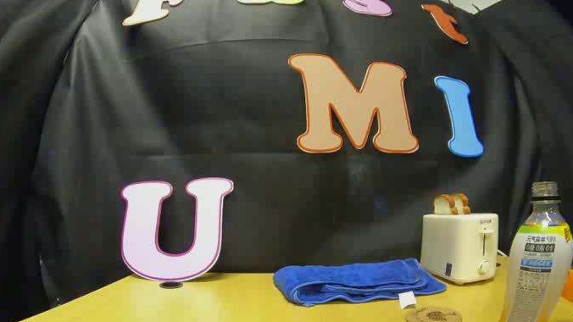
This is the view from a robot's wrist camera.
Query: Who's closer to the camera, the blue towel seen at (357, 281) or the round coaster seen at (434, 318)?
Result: The round coaster, I think.
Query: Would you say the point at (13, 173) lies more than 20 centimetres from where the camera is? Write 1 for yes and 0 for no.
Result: 1
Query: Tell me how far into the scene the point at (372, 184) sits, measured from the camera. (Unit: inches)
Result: About 28.9 inches from the camera.
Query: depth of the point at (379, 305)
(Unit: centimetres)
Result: I'd say 39.2 centimetres.
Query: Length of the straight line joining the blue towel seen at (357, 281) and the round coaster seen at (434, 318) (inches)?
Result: ~7.3 inches
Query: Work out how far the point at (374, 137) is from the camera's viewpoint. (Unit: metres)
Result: 0.749 metres from the camera.
